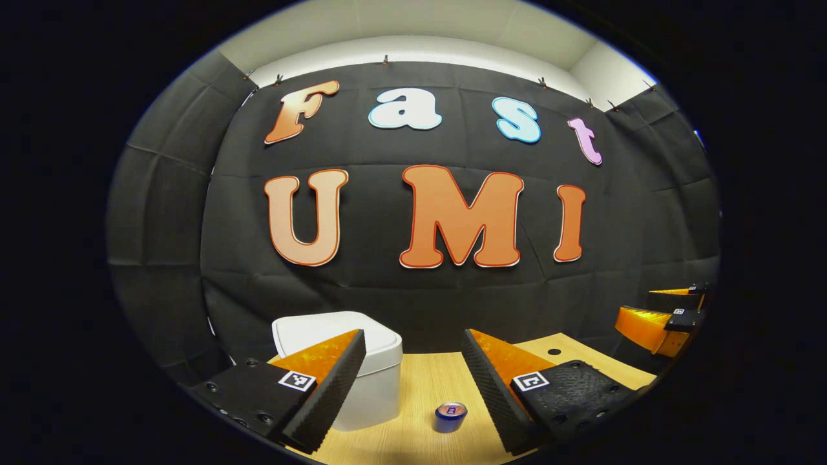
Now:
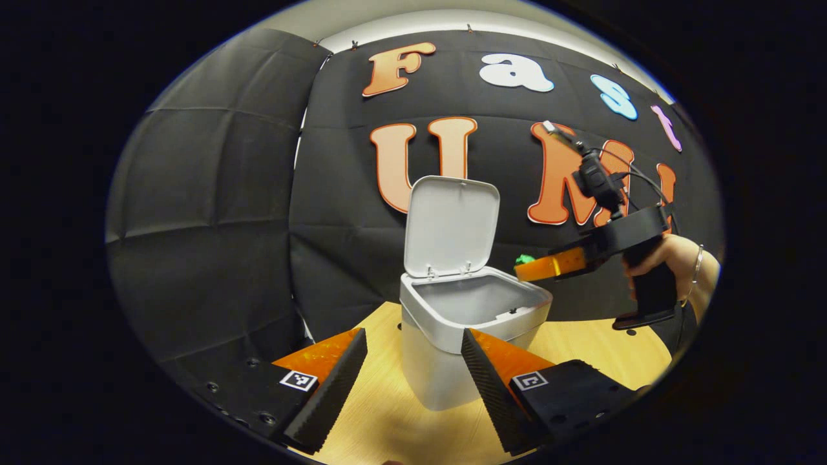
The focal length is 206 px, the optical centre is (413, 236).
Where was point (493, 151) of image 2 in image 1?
[365, 201]
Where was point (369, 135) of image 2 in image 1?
[263, 187]
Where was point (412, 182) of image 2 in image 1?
[296, 234]
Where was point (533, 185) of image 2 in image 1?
[404, 231]
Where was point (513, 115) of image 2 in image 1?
[389, 161]
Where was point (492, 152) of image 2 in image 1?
[365, 202]
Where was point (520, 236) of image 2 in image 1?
[397, 281]
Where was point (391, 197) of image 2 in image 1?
[281, 248]
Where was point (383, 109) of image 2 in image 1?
[277, 159]
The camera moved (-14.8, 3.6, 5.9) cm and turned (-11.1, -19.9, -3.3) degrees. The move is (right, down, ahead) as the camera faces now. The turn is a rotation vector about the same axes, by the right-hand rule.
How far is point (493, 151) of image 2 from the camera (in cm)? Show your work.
In image 1: (365, 201)
Lens distortion: too large to triangulate
Estimated depth ≈ 48.3 cm
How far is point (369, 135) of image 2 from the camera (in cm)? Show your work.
In image 1: (263, 187)
Lens distortion: too large to triangulate
Estimated depth ≈ 60.8 cm
